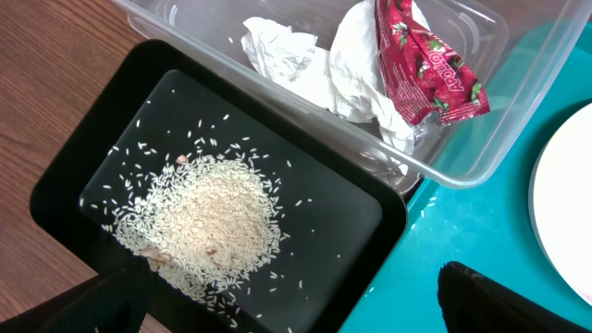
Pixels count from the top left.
the red snack wrapper left/right of gripper:
Right
fingertips to the red snack wrapper along approach axis:
5.6in
up-down alignment to the red snack wrapper, tool frame:
1.3in up
